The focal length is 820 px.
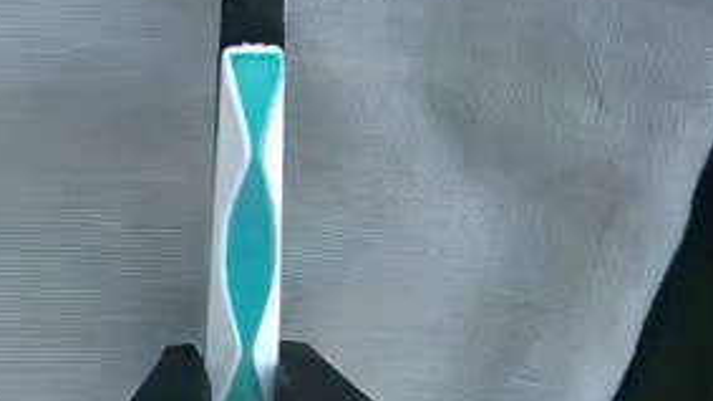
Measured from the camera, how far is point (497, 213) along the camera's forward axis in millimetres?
127

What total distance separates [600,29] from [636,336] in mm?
49

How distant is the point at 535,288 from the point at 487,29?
40mm

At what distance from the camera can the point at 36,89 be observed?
105mm

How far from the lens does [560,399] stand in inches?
5.63

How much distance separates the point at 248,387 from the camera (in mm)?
95

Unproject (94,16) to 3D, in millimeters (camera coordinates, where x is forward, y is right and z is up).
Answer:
(103, -34, 24)

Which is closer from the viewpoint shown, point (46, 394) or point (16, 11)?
point (16, 11)

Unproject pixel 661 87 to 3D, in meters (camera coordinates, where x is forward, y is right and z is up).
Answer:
(0.125, 0.040, 0.015)

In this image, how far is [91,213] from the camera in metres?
0.113

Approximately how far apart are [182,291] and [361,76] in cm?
4.0

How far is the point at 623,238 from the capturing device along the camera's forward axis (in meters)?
0.131

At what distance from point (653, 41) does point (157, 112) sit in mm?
68

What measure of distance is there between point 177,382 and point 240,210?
2.1 cm

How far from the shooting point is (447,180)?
0.405 ft

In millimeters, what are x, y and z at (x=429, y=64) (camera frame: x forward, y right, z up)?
(117, 9, 18)

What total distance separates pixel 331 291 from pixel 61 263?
0.134ft

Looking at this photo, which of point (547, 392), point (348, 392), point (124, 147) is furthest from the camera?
point (547, 392)

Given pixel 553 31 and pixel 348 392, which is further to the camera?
pixel 553 31

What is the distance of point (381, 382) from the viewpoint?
136 mm

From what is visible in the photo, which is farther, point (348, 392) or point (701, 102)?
point (701, 102)

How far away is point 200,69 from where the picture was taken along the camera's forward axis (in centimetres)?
10.9

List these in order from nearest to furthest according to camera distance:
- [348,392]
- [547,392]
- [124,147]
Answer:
[348,392] < [124,147] < [547,392]
